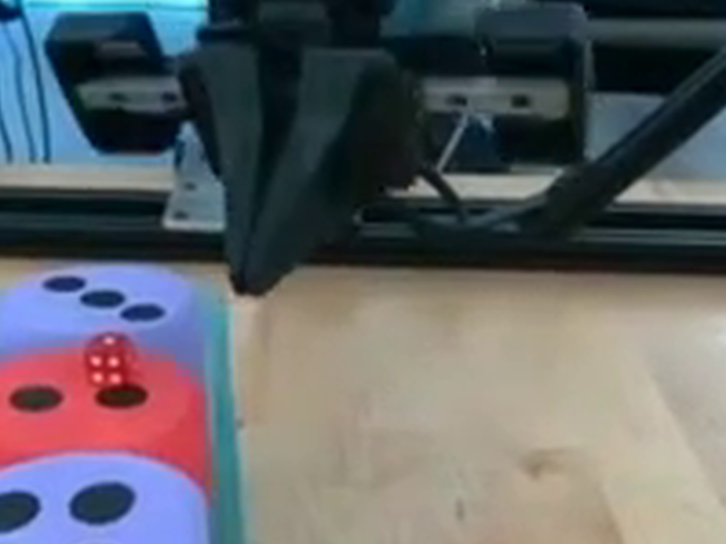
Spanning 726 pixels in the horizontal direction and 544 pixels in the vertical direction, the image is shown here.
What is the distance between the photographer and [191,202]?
731mm

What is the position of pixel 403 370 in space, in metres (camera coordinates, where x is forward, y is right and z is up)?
(0.584, 0.018, -0.050)

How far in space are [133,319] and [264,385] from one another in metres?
0.14

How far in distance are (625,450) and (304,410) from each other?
0.470 ft

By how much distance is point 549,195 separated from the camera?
0.71 meters

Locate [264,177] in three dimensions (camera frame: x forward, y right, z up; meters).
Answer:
(0.374, -0.032, 0.029)

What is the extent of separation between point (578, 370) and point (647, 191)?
24.4cm

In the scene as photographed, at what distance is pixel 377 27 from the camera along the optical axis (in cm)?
39.2

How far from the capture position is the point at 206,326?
45.0 centimetres

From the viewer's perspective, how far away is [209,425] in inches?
15.23

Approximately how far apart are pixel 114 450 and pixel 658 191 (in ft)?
1.78

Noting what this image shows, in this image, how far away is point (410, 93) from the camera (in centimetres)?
38.2

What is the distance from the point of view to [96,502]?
301 mm

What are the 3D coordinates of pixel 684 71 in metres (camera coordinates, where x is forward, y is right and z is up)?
(1.050, 0.268, 0.165)

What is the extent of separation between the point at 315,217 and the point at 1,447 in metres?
0.12

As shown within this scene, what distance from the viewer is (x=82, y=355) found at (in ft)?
1.29

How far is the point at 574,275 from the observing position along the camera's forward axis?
0.71 metres
